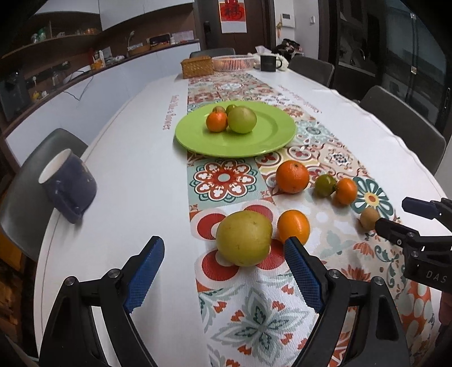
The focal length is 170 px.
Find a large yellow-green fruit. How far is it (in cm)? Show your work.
Location: (243, 233)
Edges: (241, 266), (246, 210)
Size in the image = sqrt((246 - 241)^2 + (266 - 210)^2) = 56 px
Actual size: about 4.6 cm
Distance from the camera = focal length * actual size / size in the image = 170 * 4.6 / 56 = 14.0 cm
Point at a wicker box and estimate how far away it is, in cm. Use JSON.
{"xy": [195, 66], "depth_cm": 69.7}
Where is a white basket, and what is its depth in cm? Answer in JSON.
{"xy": [231, 63], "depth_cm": 74.0}
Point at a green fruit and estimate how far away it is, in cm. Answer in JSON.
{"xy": [242, 119], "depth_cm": 26.5}
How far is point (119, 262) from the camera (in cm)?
16.2
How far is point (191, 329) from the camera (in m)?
0.116
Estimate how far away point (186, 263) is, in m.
0.160
